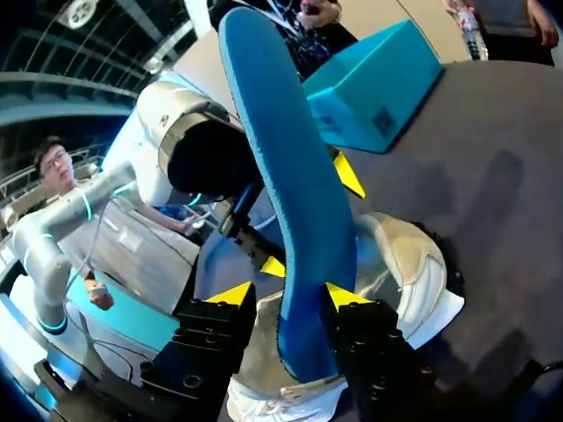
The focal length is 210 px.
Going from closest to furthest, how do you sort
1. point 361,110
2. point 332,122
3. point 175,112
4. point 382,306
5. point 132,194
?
point 382,306, point 175,112, point 361,110, point 332,122, point 132,194

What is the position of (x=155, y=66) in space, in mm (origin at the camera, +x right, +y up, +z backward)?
(-3293, 3692, -3645)

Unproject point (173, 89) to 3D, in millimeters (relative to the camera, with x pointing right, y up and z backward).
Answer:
(-155, 172, -229)

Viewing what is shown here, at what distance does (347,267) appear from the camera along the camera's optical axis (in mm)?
116

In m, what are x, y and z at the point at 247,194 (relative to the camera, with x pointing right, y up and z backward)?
(-0.034, 0.016, -0.206)

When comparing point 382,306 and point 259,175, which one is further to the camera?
point 259,175

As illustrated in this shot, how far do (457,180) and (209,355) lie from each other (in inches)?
10.83

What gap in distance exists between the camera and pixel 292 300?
0.322ft

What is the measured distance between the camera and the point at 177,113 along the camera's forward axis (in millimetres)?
203

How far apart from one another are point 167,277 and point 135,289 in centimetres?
15.5

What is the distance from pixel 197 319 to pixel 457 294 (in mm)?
198

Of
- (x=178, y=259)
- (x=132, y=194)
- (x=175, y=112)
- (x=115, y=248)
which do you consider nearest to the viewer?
(x=175, y=112)

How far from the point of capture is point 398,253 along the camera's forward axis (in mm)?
97

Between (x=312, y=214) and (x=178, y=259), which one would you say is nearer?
(x=312, y=214)

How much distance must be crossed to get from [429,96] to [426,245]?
1.207ft

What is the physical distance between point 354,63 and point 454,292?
0.663 meters

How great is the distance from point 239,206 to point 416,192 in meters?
0.215

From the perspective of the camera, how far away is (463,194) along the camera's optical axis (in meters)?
0.164

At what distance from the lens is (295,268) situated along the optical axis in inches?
3.81

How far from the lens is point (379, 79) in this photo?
262 mm

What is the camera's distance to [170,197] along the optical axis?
301 millimetres

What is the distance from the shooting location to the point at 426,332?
11.8cm

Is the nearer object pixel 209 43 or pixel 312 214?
pixel 312 214
